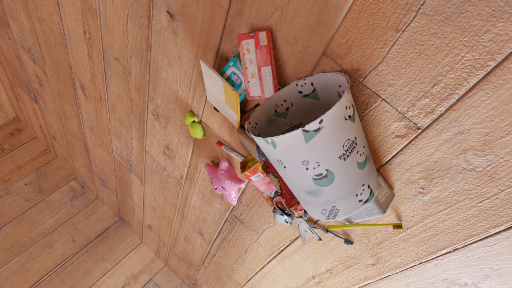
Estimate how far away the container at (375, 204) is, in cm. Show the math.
Opposite edges: (381, 175), (346, 223)
Actual span ≈ 14.4 cm
Span in pixels = √((381 − 346)² + (223 − 175)²) = 59 px
Focal length ≈ 370 px
Distance from the camera = focal length × actual span / span in pixels = 370 × 14.4 / 59 = 90.3 cm
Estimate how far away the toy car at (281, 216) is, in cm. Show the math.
Opposite edges: (272, 211), (292, 223)
Actual span ≈ 7.5 cm
Span in pixels = √((292 − 272)² + (223 − 211)²) = 23 px
Distance from the camera = focal length × actual span / span in pixels = 370 × 7.5 / 23 = 120.7 cm
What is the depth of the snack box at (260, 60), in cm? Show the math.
Opposite edges: (256, 31), (265, 99)
Actual span ≈ 15.9 cm
Span in pixels = √((265 − 256)² + (99 − 31)²) = 69 px
Distance from the camera = focal length × actual span / span in pixels = 370 × 15.9 / 69 = 85.3 cm
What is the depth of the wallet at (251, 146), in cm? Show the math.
Opposite edges: (236, 130), (262, 159)
Actual span ≈ 11.2 cm
Span in pixels = √((262 − 236)² + (159 − 130)²) = 39 px
Distance from the camera = focal length × actual span / span in pixels = 370 × 11.2 / 39 = 106.3 cm
